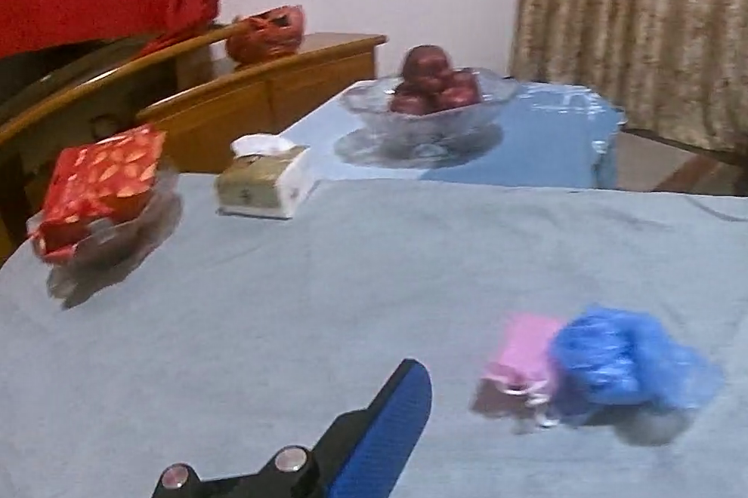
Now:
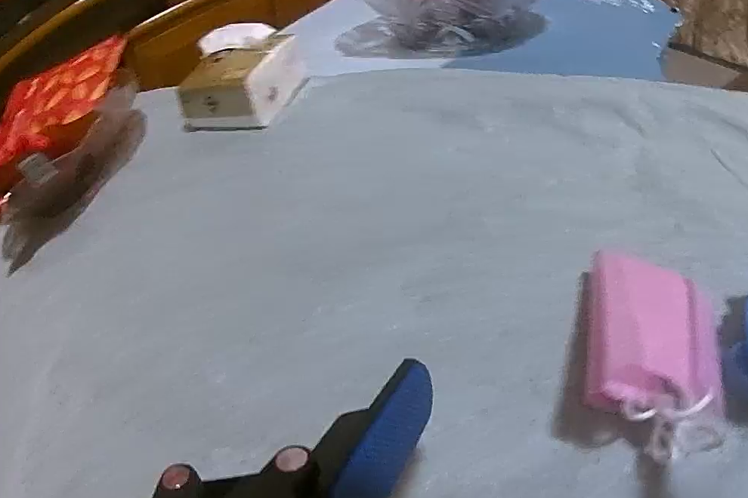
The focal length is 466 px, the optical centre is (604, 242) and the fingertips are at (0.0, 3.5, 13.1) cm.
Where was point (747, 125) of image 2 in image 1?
[639, 218]
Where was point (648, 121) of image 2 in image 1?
[565, 220]
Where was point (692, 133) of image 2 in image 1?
[596, 227]
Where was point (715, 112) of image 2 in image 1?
[615, 210]
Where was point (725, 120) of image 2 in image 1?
[622, 215]
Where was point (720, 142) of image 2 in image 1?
[616, 232]
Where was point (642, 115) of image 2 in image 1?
[561, 216]
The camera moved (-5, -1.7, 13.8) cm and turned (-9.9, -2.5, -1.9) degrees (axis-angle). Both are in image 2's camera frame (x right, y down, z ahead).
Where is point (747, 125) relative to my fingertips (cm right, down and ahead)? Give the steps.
Same point in image 1: (639, 218)
Lens distortion: too large to triangulate
Estimated depth ≈ 33.9 cm
Right of the camera ≈ 11.0 cm
Down from the camera ≈ -9.0 cm
From the fingertips = (right, down, depth) - fingertips = (11.0, -9.0, 33.9) - (0.0, 3.5, 13.1) = (11.0, -12.5, 20.8) cm
Between the fingers? no
